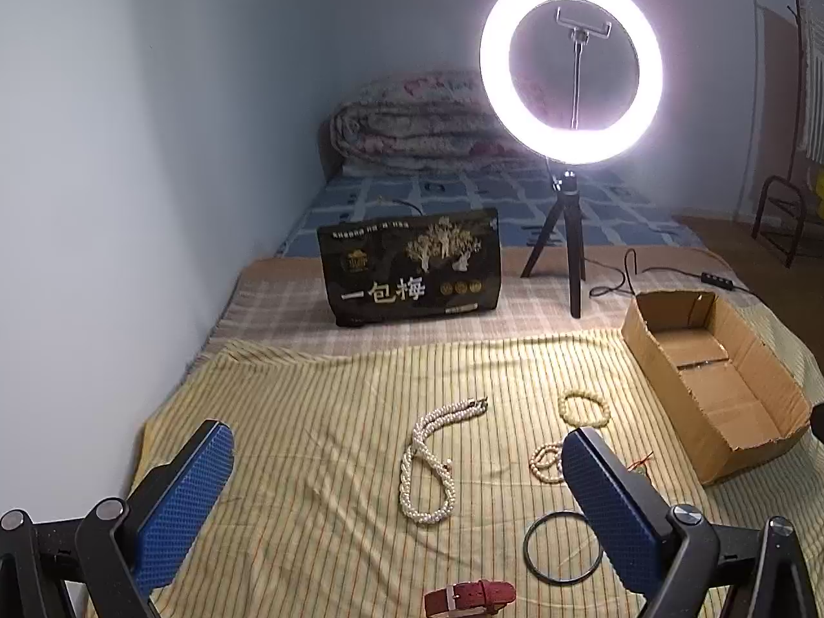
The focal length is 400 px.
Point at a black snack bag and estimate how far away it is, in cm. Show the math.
Pixel: (412, 266)
Edge pixels: (324, 277), (499, 256)
Apparent size = √((499 - 324)² + (277 - 256)²) = 176 px
Physical size ≈ 23.6 cm
Distance = focal length × physical size / apparent size = 400 × 23.6 / 176 = 53.6 cm
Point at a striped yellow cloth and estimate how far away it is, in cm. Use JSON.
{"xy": [307, 566], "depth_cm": 27.8}
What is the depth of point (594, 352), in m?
0.459
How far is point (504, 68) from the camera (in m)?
0.387
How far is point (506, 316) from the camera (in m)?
0.550
